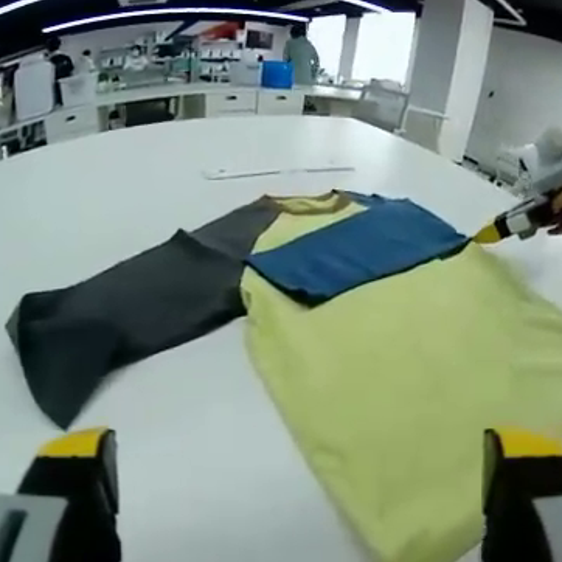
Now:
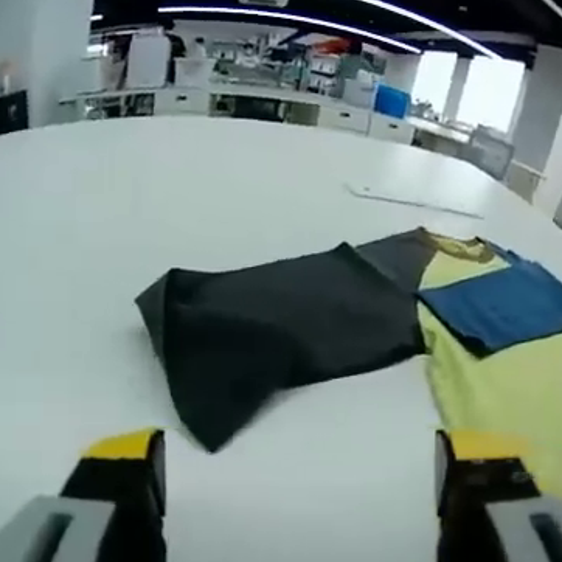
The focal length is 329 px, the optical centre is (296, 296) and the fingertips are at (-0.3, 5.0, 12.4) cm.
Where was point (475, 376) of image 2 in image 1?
[302, 325]
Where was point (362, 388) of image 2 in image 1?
[179, 358]
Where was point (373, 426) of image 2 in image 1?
[188, 387]
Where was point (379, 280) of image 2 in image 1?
[210, 255]
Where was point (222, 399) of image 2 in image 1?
[65, 389]
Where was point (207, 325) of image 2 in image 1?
[50, 333]
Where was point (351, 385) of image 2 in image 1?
[169, 357]
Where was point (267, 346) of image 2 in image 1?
[95, 339]
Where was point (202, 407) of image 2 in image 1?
[53, 400]
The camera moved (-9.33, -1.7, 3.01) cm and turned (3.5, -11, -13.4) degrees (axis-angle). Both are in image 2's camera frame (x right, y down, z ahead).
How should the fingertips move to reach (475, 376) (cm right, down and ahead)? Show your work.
Same point in image 1: (302, 325)
Lens distortion: too large to triangulate
Depth ≈ 22.0 cm
Right of the camera ≈ 13.7 cm
Down from the camera ≈ 6.1 cm
From the fingertips = (right, down, depth) − fingertips = (13.7, 6.1, 22.0) − (-0.3, 5.0, 12.4) = (14.0, 1.1, 9.6) cm
Would the fingertips close on that exact spot? no
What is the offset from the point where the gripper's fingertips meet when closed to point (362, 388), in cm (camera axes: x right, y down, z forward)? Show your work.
Same point in image 1: (179, 358)
Lens distortion: too large to triangulate
Depth ≈ 20.6 cm
Right of the camera ≈ 4.3 cm
Down from the camera ≈ 6.0 cm
From the fingertips = (right, down, depth) − fingertips = (4.3, 6.0, 20.6) − (-0.3, 5.0, 12.4) = (4.6, 1.0, 8.2) cm
Would the fingertips close on that exact spot? no
